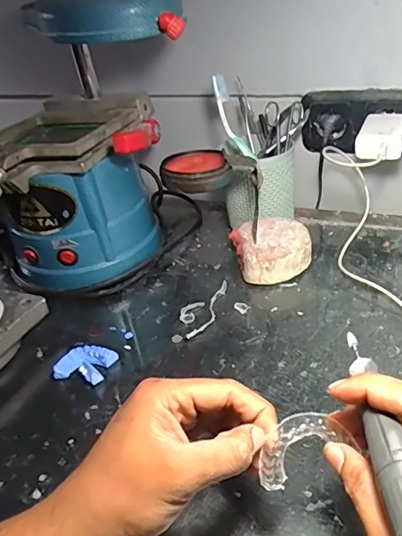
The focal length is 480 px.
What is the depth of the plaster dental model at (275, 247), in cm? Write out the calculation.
Edges: (231, 241), (311, 241)
Actual size ≈ 9.5 cm
Apparent size = 311 − 231 = 80 px
Distance = focal length × actual size / apparent size = 480 × 9.5 / 80 = 57.0 cm
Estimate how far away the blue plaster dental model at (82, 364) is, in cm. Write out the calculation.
Edges: (52, 375), (118, 355)
Actual size ≈ 6.5 cm
Apparent size = √((118 − 52)² + (375 − 355)²) = 69 px
Distance = focal length × actual size / apparent size = 480 × 6.5 / 69 = 45.2 cm
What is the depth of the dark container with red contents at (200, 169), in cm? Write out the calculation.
Edges: (160, 176), (232, 168)
Actual size ≈ 7.6 cm
Apparent size = √((232 − 160)² + (176 − 168)²) = 72 px
Distance = focal length × actual size / apparent size = 480 × 7.6 / 72 = 50.7 cm
